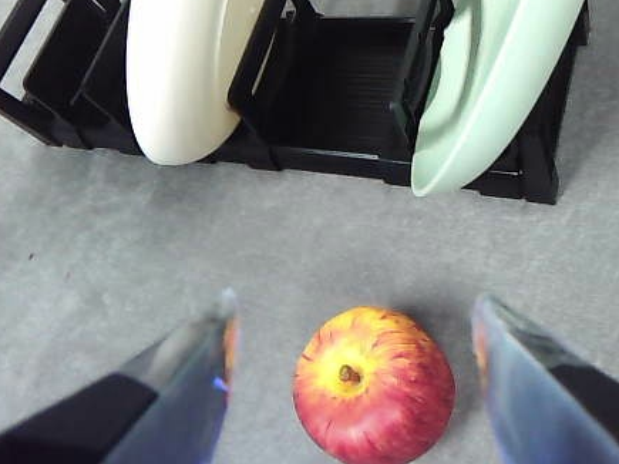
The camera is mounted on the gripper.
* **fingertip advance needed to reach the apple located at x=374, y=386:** 4.3 inches.
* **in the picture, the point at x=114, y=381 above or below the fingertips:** Below.
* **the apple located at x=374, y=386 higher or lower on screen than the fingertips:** Lower.
